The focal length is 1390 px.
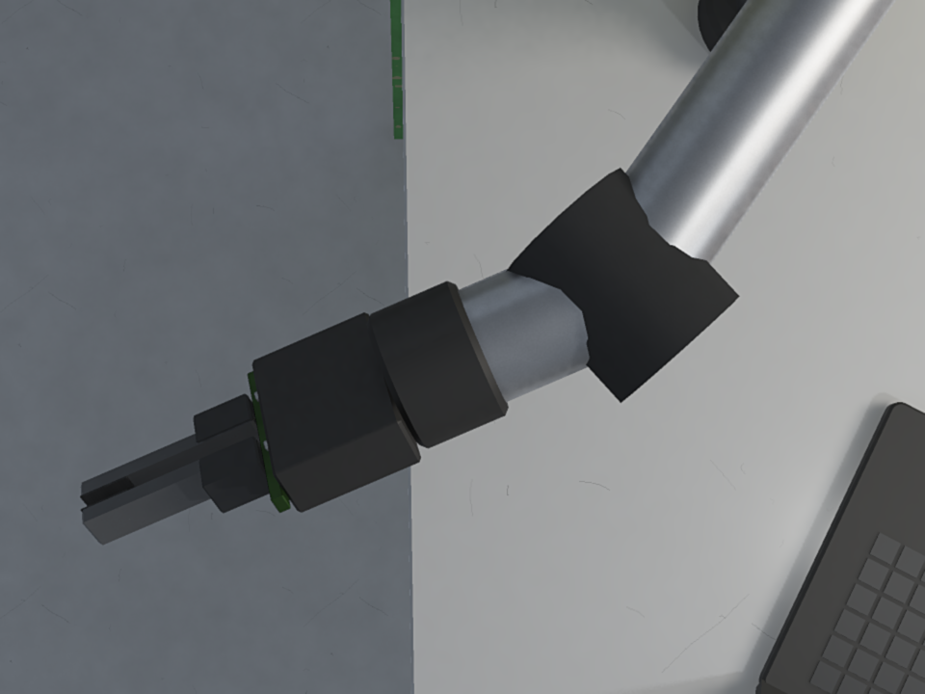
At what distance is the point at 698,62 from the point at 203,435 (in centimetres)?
50.9

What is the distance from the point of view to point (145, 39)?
1768 millimetres

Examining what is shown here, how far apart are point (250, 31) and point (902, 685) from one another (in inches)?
47.30

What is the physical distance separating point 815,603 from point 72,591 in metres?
1.027

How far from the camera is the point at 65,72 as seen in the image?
5.765 feet

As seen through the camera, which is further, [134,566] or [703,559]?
[134,566]

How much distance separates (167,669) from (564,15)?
3.292 ft

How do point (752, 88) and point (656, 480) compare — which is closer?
point (752, 88)

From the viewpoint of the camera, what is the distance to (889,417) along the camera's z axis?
0.946 meters

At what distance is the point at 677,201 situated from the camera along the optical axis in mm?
618

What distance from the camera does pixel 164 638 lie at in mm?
1660

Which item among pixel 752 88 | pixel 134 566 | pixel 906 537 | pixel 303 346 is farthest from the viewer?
pixel 134 566

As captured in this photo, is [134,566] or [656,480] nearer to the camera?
[656,480]

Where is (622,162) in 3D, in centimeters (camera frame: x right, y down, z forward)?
(11.3, -13.0, 97.8)

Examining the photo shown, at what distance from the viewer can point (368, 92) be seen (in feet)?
5.806

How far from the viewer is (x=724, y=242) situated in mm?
639

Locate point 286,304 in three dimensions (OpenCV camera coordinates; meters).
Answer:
(-0.219, -0.053, 1.725)

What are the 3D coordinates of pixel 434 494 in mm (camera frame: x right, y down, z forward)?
(-19, 100, 939)

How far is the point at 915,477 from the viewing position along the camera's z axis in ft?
3.088

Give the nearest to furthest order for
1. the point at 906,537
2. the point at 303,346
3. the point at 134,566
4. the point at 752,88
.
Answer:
1. the point at 752,88
2. the point at 303,346
3. the point at 906,537
4. the point at 134,566

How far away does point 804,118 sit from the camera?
635 mm

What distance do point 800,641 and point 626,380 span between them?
0.384 metres

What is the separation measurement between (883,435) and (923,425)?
1.14 inches
